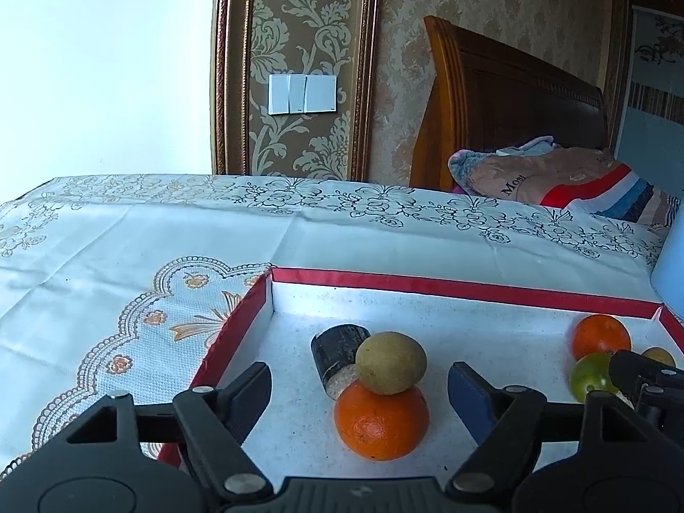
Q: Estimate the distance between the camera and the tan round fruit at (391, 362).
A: 15.8 cm.
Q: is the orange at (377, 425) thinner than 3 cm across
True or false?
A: False.
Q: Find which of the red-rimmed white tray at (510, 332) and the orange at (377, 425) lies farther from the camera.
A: The red-rimmed white tray.
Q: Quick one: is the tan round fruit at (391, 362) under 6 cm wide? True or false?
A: True.
